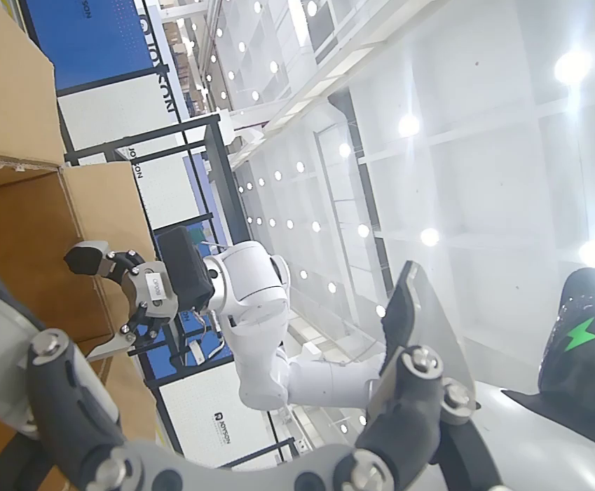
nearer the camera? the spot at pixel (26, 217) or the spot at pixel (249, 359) spot at pixel (26, 217)
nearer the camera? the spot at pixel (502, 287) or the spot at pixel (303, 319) spot at pixel (502, 287)
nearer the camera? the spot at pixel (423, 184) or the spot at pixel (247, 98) spot at pixel (423, 184)
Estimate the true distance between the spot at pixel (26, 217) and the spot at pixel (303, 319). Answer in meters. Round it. 8.2
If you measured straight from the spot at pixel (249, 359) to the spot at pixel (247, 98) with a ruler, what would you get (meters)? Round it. 8.1
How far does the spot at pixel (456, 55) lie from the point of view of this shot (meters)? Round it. 4.7
